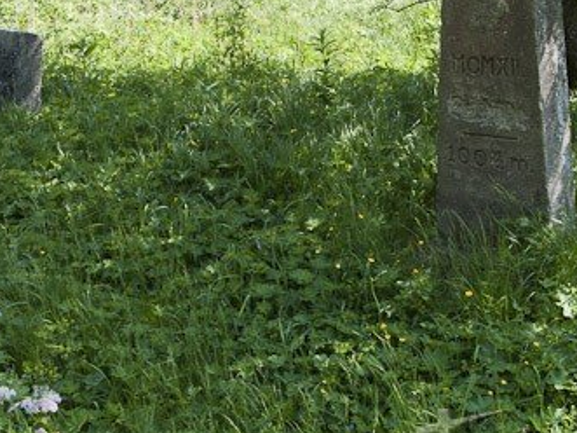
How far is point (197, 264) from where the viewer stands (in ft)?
14.4

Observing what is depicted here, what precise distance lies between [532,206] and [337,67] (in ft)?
11.1

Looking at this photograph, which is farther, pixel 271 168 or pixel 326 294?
pixel 271 168

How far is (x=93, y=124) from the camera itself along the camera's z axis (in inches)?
242

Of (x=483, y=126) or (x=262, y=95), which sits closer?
(x=483, y=126)

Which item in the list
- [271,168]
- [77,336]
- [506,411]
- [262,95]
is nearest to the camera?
[506,411]

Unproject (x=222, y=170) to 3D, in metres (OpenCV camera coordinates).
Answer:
(-0.42, -0.29, 5.35)

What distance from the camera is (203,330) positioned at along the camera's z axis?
3.64 meters

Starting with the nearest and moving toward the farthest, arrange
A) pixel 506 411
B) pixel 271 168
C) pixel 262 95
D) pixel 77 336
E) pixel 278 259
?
pixel 506 411 → pixel 77 336 → pixel 278 259 → pixel 271 168 → pixel 262 95

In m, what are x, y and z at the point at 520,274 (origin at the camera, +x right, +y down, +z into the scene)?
(0.99, 0.24, 3.89)

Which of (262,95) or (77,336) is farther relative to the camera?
(262,95)

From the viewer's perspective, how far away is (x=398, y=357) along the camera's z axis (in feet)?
11.0

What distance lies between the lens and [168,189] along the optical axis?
518 cm

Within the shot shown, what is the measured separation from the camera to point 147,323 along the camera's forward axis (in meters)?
3.76

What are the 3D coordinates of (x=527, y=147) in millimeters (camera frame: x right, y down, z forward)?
(1116, -338, 4182)

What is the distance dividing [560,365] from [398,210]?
5.51 ft

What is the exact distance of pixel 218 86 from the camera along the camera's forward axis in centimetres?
668

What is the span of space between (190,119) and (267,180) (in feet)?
3.81

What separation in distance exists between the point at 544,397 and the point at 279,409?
0.91 metres

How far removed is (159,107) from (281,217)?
6.46ft

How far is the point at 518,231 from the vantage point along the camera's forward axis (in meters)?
4.17

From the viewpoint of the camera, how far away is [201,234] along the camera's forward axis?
460 centimetres

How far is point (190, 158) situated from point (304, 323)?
198 cm
